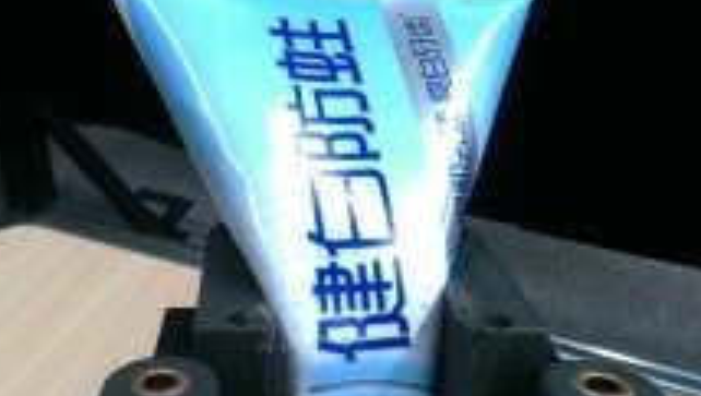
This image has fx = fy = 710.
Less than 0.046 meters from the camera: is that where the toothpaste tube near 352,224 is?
No.
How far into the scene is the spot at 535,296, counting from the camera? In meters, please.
Around 1.485 meters.
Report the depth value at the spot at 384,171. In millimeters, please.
Around 89 millimeters.
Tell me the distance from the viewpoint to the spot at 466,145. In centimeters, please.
Around 9.3 centimeters.
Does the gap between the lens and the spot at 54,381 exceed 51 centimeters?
No.
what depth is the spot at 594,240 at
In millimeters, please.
Around 1298 millimeters.
